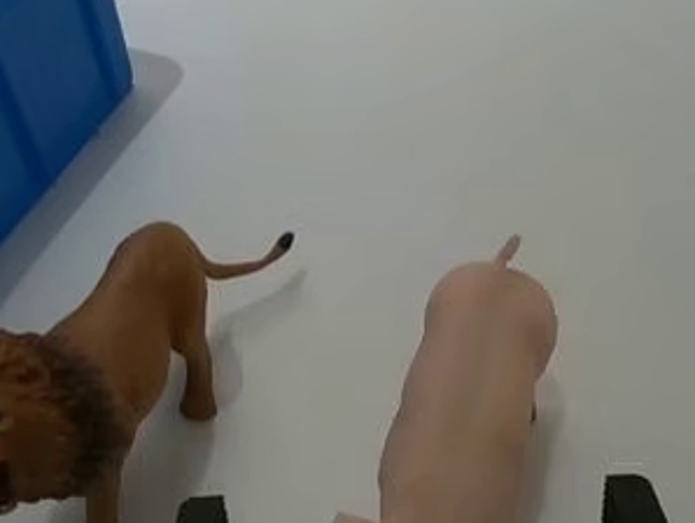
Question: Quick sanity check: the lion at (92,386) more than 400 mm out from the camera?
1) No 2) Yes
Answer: 1) No

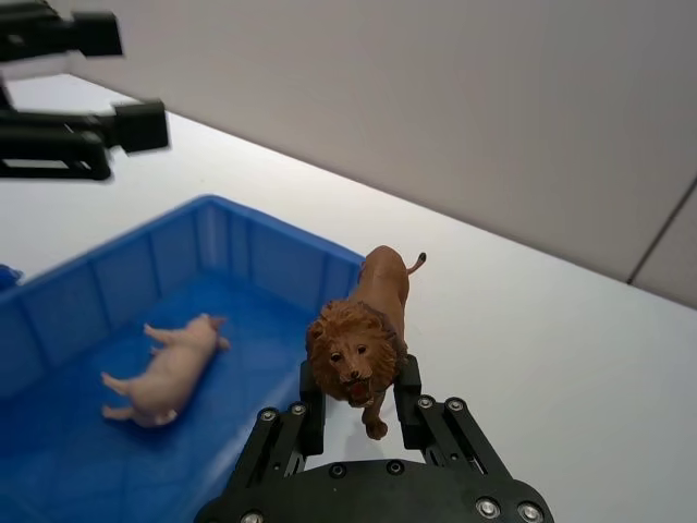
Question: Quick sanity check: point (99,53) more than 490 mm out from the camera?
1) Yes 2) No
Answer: 2) No

